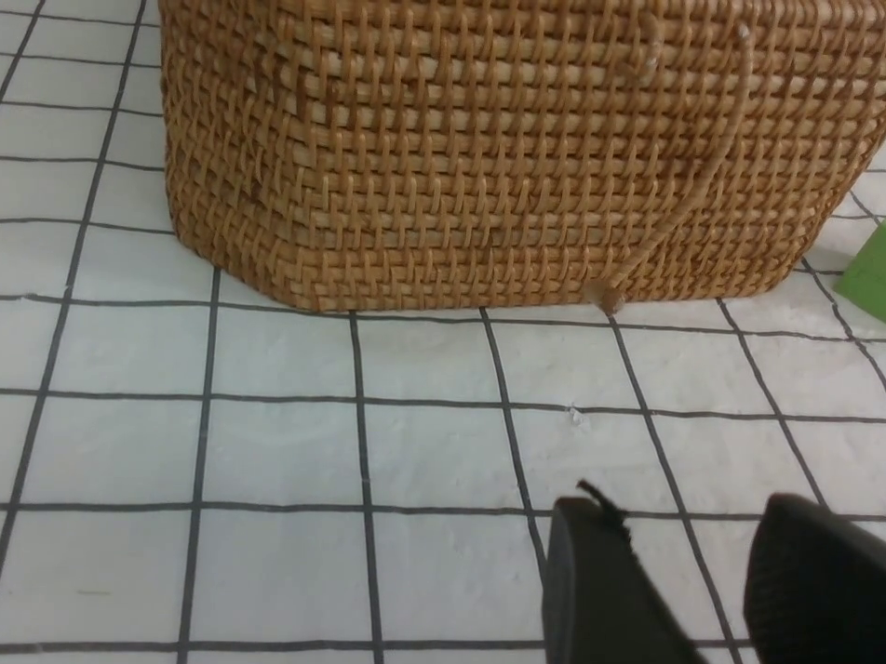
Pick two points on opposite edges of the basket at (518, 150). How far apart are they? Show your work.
Real span: about 23.5 cm
Edge pixels: (165, 157), (872, 157)
Span in the image = 872 - 165 = 707 px
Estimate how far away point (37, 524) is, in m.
0.22
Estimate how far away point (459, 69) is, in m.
0.23
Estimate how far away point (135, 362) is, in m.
0.26
